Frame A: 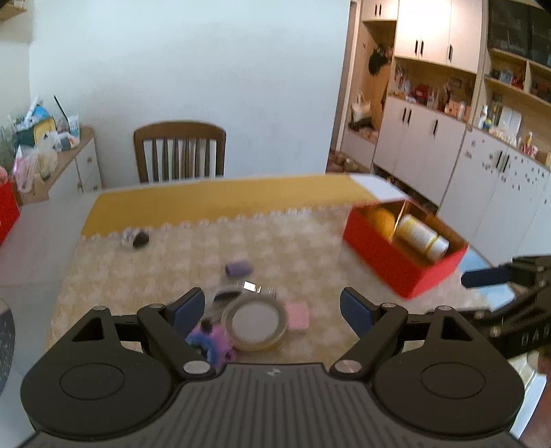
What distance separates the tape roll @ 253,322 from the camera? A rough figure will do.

Approximately 0.27 metres.

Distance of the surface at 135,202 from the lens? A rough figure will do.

Approximately 0.49 metres.

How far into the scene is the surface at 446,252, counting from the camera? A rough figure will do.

Approximately 0.42 metres.

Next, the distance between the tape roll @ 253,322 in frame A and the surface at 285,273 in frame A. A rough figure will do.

Approximately 0.12 metres.

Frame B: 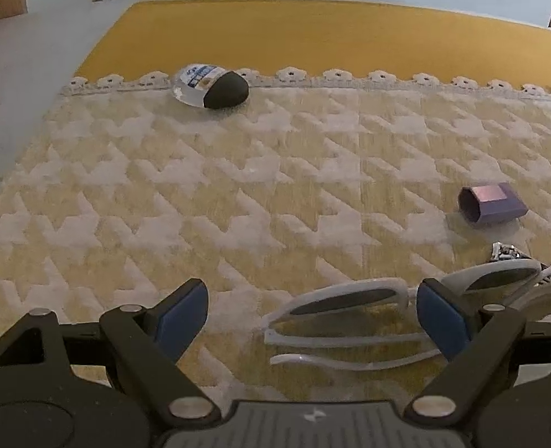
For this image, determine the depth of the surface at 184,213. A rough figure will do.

Approximately 0.20 metres.

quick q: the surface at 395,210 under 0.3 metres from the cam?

Yes.

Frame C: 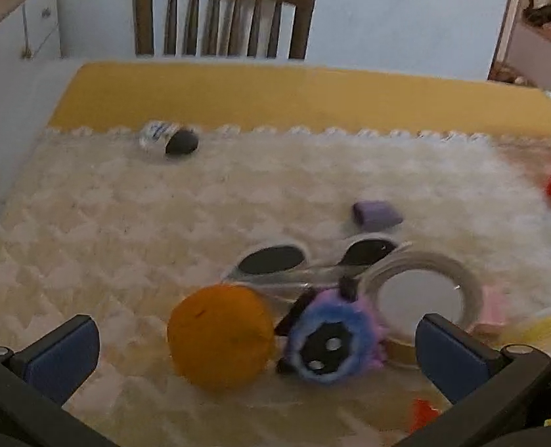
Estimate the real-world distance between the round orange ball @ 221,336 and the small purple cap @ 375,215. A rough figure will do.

Approximately 0.18 metres.

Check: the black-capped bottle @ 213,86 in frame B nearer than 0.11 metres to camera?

No.

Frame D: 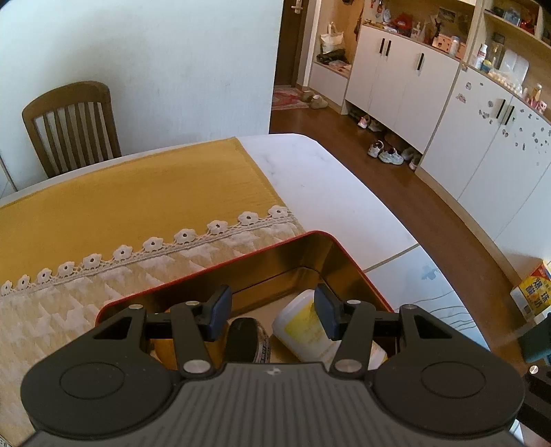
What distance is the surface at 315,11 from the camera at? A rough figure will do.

Approximately 1.89 metres.

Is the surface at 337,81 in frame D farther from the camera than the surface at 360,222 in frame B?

Yes.

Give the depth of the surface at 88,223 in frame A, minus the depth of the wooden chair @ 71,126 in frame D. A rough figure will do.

-0.26 metres.

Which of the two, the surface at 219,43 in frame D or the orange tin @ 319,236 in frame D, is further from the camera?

The surface at 219,43 in frame D.

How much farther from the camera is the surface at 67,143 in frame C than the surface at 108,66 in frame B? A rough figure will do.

0.11 metres.

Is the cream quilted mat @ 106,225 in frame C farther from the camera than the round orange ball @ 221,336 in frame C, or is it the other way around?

The cream quilted mat.

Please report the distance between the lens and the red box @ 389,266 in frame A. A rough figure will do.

Approximately 0.36 metres.

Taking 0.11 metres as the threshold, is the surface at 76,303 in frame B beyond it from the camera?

Yes.

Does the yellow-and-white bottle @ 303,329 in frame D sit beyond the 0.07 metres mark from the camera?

Yes.

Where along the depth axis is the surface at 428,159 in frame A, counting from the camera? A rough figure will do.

Approximately 1.96 metres.

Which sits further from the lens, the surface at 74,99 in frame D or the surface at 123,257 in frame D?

The surface at 74,99 in frame D.

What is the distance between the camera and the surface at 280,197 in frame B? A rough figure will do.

Approximately 0.21 metres.

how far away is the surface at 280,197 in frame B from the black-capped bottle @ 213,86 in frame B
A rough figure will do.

Approximately 0.10 metres.

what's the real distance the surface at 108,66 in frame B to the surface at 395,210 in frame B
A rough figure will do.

Approximately 0.26 metres.

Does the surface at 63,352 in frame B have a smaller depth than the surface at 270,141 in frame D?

Yes.

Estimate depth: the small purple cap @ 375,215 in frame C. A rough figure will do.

Approximately 0.36 metres.

